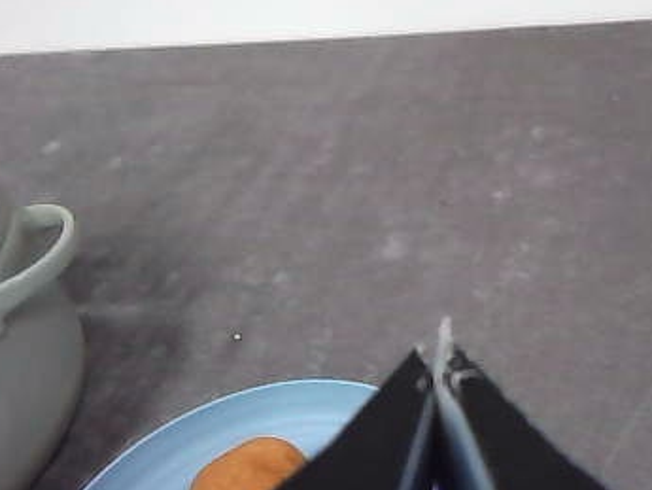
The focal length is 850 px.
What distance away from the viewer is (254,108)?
2.470 ft

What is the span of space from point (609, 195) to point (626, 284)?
89mm

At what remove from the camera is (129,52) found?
0.922 m

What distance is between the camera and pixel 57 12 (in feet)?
3.092

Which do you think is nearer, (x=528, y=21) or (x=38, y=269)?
(x=38, y=269)

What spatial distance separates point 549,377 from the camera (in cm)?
43.2

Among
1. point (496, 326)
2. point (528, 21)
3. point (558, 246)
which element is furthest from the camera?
point (528, 21)

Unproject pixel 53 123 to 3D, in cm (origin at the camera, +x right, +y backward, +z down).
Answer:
(-24.4, -81.1, -11.1)

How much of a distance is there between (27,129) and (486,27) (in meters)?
0.433

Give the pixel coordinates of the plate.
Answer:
(225,439)

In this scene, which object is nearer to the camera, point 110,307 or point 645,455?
point 645,455

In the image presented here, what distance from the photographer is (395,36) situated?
817mm

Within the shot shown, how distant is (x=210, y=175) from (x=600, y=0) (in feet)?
1.244

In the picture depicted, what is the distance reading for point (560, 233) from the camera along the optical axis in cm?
52.3

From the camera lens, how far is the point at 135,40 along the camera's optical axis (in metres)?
0.934

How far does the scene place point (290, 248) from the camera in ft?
1.892

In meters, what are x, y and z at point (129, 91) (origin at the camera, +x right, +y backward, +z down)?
(-0.185, -0.838, -0.146)

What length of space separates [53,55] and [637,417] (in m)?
0.763
